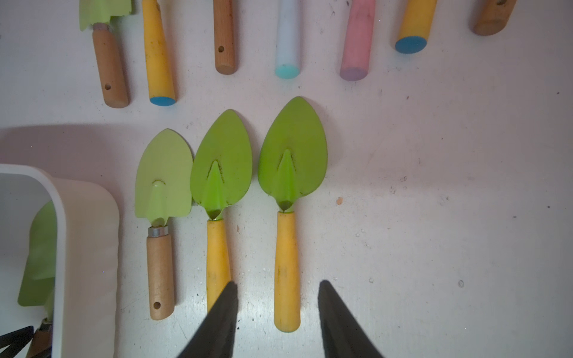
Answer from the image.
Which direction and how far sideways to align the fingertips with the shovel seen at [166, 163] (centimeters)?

Left 12.5 cm.

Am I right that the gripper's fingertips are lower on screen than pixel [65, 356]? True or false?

False.

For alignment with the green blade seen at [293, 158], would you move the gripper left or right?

Right.

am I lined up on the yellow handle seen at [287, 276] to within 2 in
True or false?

False.

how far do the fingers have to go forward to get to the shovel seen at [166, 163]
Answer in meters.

About 0.144 m.

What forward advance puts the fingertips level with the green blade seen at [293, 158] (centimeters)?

About 11.5 cm.

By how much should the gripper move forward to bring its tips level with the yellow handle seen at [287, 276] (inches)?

About 2.5 in.

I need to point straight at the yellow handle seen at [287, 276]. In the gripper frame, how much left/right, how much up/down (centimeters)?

Right 0.9 cm; down 6.8 cm.

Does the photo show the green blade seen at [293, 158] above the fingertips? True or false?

True.

